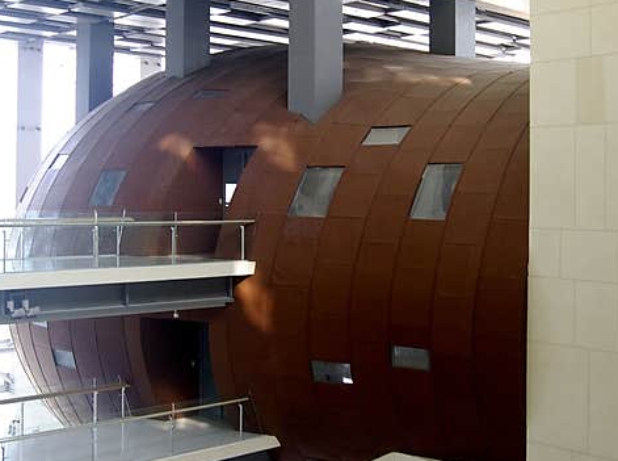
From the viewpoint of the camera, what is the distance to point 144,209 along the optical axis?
22.6m

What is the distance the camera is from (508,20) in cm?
3126

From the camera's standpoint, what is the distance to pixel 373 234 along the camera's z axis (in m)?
18.5

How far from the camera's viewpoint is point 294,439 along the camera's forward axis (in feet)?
66.0

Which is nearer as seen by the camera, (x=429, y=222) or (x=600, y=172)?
(x=600, y=172)

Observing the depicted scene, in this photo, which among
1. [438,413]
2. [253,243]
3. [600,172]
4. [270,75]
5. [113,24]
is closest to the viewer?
[600,172]

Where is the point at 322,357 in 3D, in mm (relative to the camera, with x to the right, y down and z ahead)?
(251, 2476, 18999)

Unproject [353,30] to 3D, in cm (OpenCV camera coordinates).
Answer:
(152, -684, 3331)

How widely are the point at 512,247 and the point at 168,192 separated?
903cm

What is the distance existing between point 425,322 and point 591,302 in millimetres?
3353

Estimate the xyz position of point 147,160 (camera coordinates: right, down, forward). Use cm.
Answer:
(-390, -168, 2334)

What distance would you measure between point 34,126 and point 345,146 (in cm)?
1985

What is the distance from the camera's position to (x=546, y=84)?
15370 mm

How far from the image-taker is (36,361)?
26.4m

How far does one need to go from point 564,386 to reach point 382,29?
67.0 feet

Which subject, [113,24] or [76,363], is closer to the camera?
[76,363]

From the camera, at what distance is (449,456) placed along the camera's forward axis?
17472 millimetres

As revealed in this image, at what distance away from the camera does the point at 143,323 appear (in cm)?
2203

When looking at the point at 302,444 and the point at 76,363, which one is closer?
the point at 302,444

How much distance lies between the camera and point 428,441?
17.8 meters

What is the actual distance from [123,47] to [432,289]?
23552mm

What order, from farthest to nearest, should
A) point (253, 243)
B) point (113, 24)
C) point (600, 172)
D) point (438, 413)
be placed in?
point (113, 24)
point (253, 243)
point (438, 413)
point (600, 172)

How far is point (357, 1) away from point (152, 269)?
12.1m
